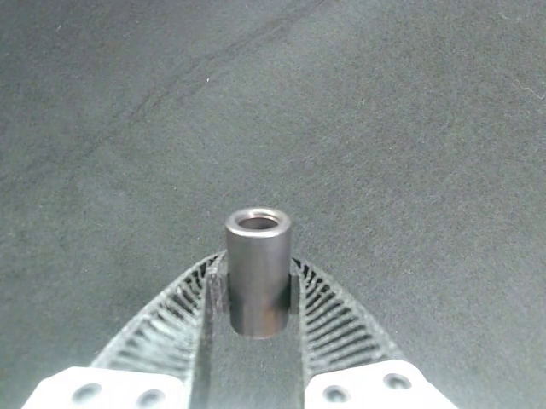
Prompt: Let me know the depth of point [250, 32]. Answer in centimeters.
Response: 25.9 centimeters

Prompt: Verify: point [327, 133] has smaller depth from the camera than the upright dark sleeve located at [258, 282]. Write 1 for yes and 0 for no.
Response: 0

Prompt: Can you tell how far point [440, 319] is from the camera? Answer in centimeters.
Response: 20.4 centimeters

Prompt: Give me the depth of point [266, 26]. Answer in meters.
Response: 0.262 meters

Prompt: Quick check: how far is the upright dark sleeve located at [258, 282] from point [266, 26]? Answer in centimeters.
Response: 20.2 centimeters

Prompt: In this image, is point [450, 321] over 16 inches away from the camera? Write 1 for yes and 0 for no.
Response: 0

